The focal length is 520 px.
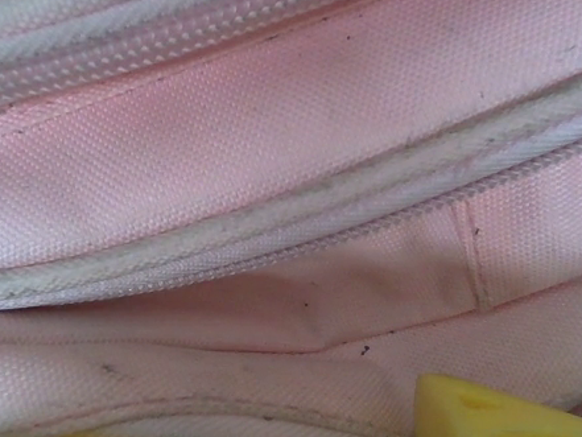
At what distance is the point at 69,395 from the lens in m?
0.07

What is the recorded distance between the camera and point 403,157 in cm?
7.9

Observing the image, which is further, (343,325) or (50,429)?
(343,325)

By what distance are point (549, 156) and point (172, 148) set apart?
0.196ft

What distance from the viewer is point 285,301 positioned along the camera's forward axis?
0.09 m

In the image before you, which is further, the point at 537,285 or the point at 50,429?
the point at 537,285

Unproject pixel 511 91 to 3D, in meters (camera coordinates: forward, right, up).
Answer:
(0.079, 0.034, 0.019)

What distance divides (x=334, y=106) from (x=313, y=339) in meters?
0.04

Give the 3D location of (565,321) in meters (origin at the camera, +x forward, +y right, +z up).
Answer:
(0.093, 0.050, -0.019)

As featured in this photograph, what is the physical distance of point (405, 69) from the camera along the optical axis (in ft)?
0.26

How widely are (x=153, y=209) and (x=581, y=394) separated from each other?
3.17 inches

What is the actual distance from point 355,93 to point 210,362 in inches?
1.82

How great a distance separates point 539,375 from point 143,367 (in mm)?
68

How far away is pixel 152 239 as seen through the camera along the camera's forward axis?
0.252 feet

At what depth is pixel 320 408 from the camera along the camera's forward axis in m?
0.08

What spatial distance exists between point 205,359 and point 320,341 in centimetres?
2.2

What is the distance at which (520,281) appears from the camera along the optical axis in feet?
0.30

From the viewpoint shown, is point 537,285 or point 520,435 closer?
point 520,435

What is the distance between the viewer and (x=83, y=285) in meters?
0.08

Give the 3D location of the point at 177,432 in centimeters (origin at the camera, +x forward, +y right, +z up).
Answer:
(7.1, -1.5, -2.9)

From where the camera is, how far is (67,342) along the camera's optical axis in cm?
7.5
